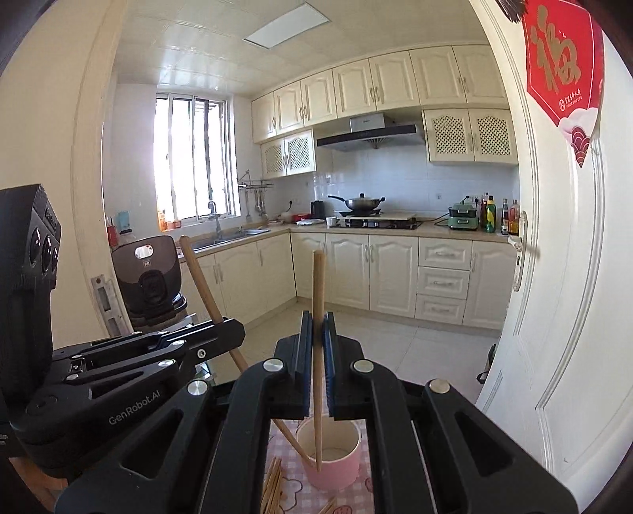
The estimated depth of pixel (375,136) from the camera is 1.71 m.
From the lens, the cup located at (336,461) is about 0.20 m away.
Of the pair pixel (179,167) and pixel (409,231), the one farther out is pixel (179,167).
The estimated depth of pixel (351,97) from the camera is 1.76 m.
